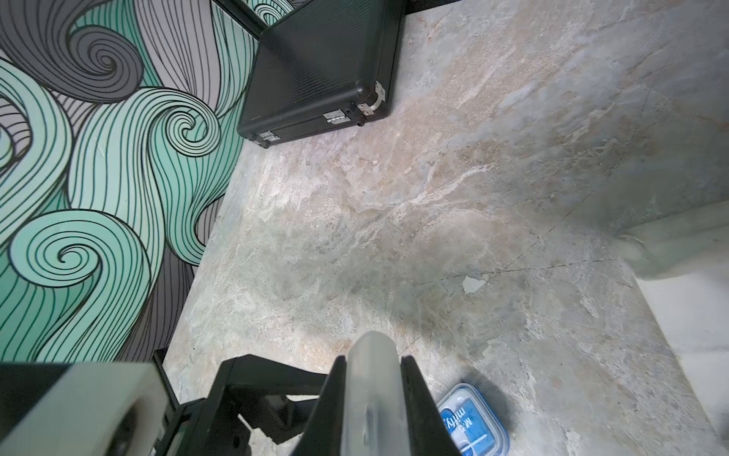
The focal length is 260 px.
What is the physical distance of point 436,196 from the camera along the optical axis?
279mm

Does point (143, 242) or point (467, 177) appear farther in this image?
point (143, 242)

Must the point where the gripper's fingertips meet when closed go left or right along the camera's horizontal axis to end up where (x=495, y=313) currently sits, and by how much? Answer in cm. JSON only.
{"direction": "right", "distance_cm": 10.9}

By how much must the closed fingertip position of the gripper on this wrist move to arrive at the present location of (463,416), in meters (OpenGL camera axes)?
(0.074, -0.091, -0.108)

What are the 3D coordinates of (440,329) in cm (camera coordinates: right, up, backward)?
(6.8, -9.3, -24.4)

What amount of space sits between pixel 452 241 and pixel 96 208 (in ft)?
2.065

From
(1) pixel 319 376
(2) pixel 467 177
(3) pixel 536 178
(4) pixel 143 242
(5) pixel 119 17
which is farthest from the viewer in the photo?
(4) pixel 143 242

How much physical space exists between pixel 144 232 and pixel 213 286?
7.72 inches

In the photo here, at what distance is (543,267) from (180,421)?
10.28 inches

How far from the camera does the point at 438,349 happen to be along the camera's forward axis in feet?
0.791

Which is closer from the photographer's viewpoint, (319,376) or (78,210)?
(319,376)

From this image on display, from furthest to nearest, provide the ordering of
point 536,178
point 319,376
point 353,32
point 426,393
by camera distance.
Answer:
point 353,32, point 536,178, point 319,376, point 426,393

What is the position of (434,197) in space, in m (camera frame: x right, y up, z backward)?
(0.071, 0.029, -0.281)

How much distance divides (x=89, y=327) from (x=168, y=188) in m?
0.287

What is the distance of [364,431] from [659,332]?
21.5 centimetres

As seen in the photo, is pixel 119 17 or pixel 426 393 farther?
pixel 119 17

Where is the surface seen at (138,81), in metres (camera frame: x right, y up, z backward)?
(-0.435, 0.251, -0.480)

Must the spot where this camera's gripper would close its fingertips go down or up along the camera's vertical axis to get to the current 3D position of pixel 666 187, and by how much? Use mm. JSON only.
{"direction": "up", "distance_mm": 76}

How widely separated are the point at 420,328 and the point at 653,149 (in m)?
0.229

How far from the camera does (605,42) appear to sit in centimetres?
22.5

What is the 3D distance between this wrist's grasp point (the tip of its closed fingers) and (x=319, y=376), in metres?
0.090

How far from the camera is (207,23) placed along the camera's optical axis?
0.540 m

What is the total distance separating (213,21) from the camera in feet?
1.791

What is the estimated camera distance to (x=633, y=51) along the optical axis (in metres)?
0.211

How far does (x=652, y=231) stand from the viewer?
177mm

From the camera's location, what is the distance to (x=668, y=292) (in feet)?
0.546

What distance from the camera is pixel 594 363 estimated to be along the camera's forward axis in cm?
18.1
